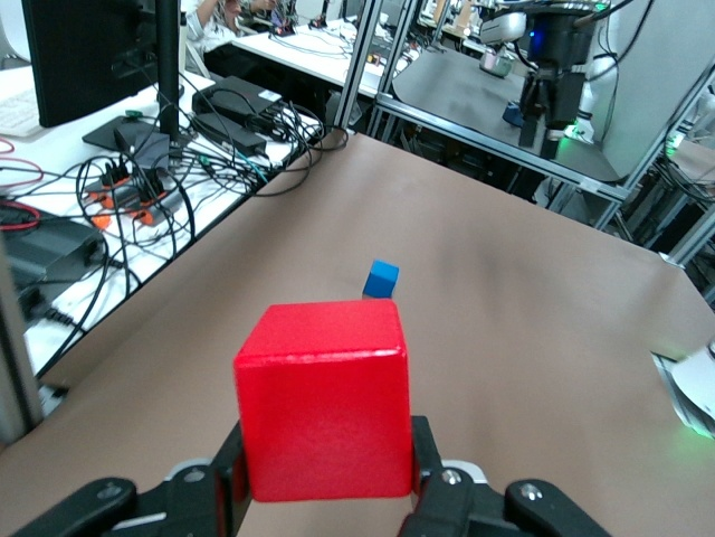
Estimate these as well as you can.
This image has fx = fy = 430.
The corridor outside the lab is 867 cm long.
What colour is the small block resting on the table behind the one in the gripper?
The small block is blue.
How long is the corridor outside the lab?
The corridor outside the lab is 867 cm long.
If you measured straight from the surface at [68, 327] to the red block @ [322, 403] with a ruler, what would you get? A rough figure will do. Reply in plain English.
approx 575 millimeters
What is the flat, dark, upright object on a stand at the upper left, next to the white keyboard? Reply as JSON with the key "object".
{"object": "computer monitor"}
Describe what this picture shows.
A robot gripper holds a block above a brown tabletop with another, smaller block on it, while cluttered cables, electronics and other robotic equipment fill the background.
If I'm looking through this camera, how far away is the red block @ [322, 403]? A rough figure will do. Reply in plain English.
That's 123 millimeters.
